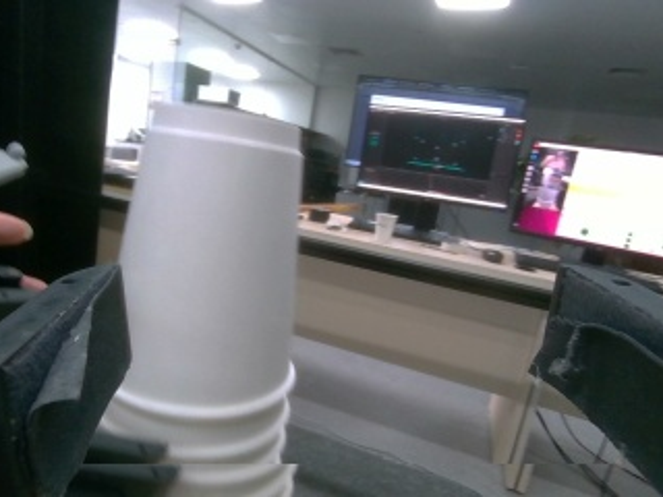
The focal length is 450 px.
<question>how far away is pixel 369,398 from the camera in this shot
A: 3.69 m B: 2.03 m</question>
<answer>B</answer>
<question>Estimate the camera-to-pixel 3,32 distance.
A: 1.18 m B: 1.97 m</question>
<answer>A</answer>
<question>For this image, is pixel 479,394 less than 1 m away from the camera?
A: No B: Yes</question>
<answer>A</answer>
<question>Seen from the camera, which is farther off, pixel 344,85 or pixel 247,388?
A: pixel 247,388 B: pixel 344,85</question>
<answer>B</answer>
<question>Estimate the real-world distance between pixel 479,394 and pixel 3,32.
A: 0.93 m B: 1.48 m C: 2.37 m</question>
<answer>C</answer>
